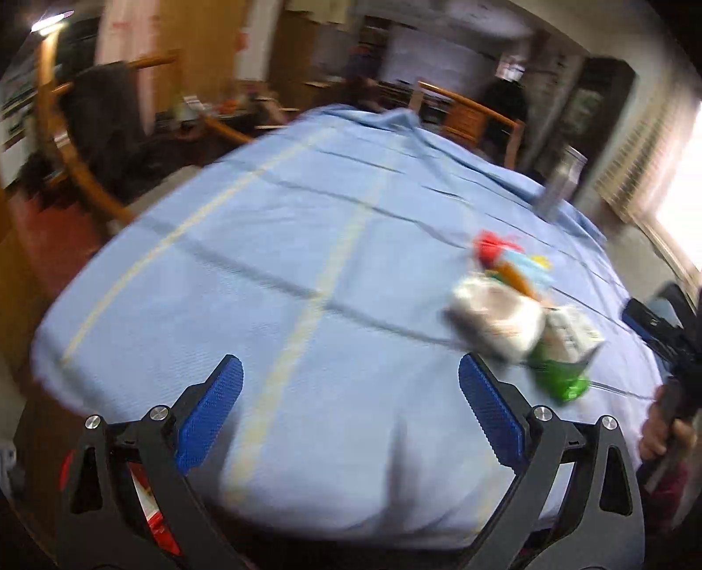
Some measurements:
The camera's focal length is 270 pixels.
[request] Measure how far the spot at pixel (184, 423) and the spot at pixel (470, 270) are from each other. Use mm. Answer in a sentence.
[reply] My estimate is 312 mm.
[request] The spot at pixel (373, 83) vs the spot at pixel (492, 150): is the first one farther from the camera?
[reply] Yes
[request] For the spot at pixel (470, 270) and the spot at pixel (431, 190), whose distance to the camera is larger? Answer in a sentence.
[reply] The spot at pixel (431, 190) is the more distant one.
[request] What distance separates the spot at pixel (241, 393) from the camera (mm)? Answer in a sentence.
[reply] It's roughly 148 mm from the lens.
[request] i need the depth for the spot at pixel (545, 143)
Use mm. Tell me briefly.
[reply] 1542 mm from the camera.
[request] I want to know how far the spot at pixel (184, 423) is from the camera. Use mm. Answer in a sentence.
[reply] It's roughly 62 mm from the lens.
